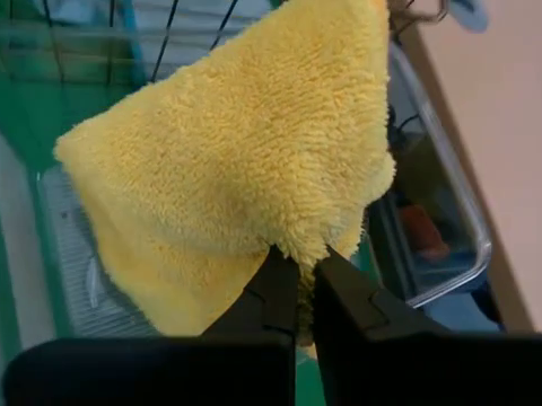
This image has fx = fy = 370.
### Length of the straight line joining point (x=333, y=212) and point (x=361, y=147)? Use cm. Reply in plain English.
As the crow flies, point (x=333, y=212) to point (x=361, y=147) is 2.0 cm.

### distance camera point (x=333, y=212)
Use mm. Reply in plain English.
Measured from the camera, point (x=333, y=212) is 99 mm away.

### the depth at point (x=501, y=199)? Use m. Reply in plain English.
Along the camera's viewing axis, point (x=501, y=199) is 0.383 m out.

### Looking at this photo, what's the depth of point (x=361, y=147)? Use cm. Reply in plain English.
Point (x=361, y=147) sits 10.1 cm from the camera.

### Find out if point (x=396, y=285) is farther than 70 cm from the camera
No.

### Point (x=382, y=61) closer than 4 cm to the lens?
No.

